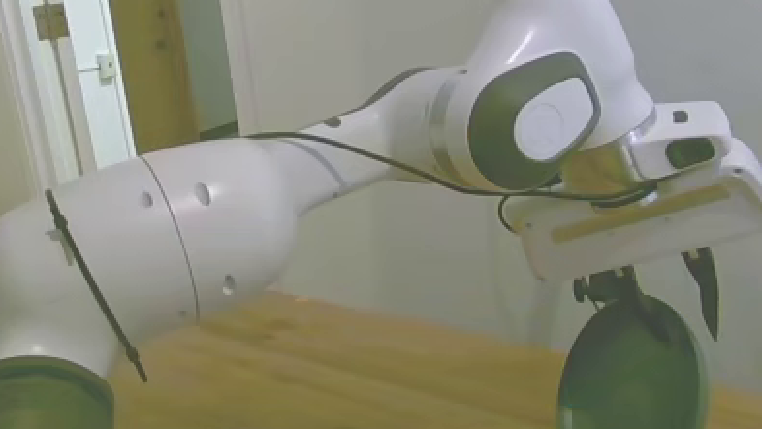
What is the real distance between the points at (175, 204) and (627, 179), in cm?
35.2
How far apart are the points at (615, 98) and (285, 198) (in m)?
0.264
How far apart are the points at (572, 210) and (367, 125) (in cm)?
18.6
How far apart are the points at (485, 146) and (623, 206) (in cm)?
15.9
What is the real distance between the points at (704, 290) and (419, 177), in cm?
25.7
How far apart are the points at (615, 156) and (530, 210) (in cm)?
9.6
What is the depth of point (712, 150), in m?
0.553
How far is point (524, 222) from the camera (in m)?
0.652
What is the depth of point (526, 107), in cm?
51.3
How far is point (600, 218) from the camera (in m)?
0.628
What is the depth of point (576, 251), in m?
0.647
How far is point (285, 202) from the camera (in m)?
0.480
